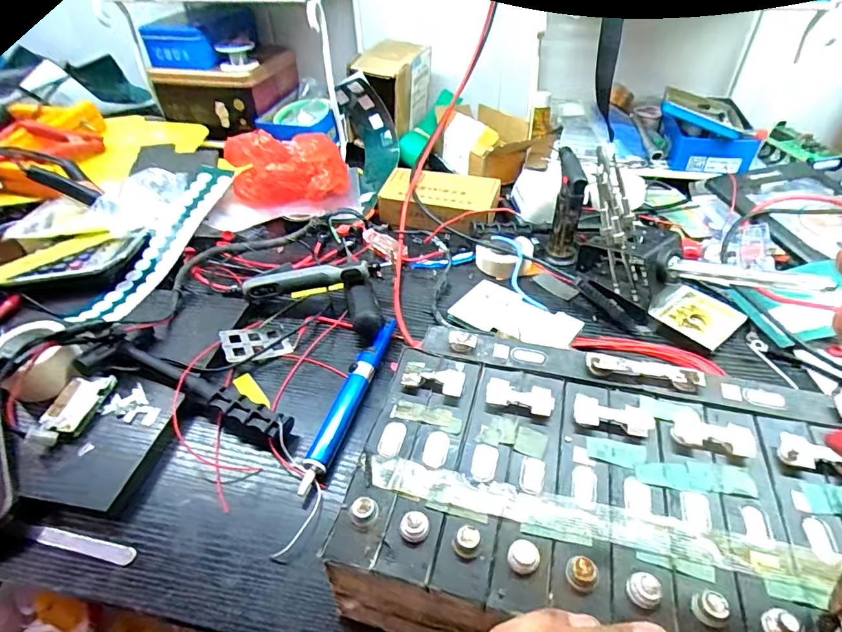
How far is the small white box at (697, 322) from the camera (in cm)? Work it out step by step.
Endpoints: (659, 293), (731, 336)
Physical span ≈ 8.5 cm
Span in pixels = √((731 − 659)² + (336 − 293)²) = 84 px
Focal length ≈ 480 px
Distance from the camera = focal length × physical span ÷ span in pixels = 480 × 8.5 ÷ 84 = 48.6 cm
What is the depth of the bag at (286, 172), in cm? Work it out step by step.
Endpoints: (233, 181), (348, 168)
Physical span ≈ 15.7 cm
Span in pixels = √((348 − 233)² + (181 − 168)²) = 116 px
Distance from the camera = focal length × physical span ÷ span in pixels = 480 × 15.7 ÷ 116 = 65.0 cm
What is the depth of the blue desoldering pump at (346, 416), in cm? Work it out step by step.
Endpoints: (389, 320), (300, 497)
Physical span ≈ 17.7 cm
Span in pixels = √((389 − 300)² + (497 − 320)²) = 198 px
Distance from the camera = focal length × physical span ÷ span in pixels = 480 × 17.7 ÷ 198 = 42.9 cm
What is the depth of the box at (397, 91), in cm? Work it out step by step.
Endpoints: (365, 50), (419, 122)
Physical span ≈ 14.0 cm
Span in pixels = √((419 − 365)² + (122 − 50)²) = 90 px
Distance from the camera = focal length × physical span ÷ span in pixels = 480 × 14.0 ÷ 90 = 74.7 cm
